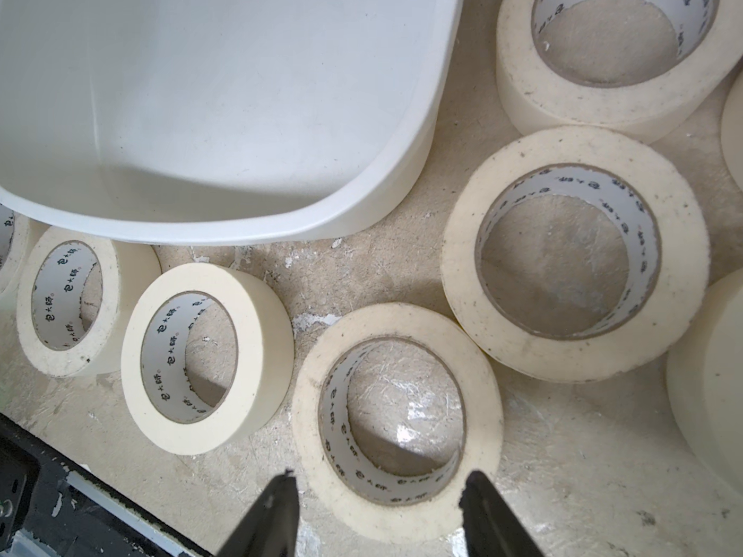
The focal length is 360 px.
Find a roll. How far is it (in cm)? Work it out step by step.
Position in the image: (394, 508)
Edge pixels: (335, 515), (457, 326)
Size in pixels = sqrt((457 - 335)^2 + (515 - 326)^2) = 225 px
Physical size ≈ 11.5 cm
Distance = focal length * physical size / size in pixels = 360 * 11.5 / 225 = 18.4 cm
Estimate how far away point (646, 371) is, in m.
0.19
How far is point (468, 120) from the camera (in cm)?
23.1
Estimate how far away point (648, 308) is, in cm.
15.9
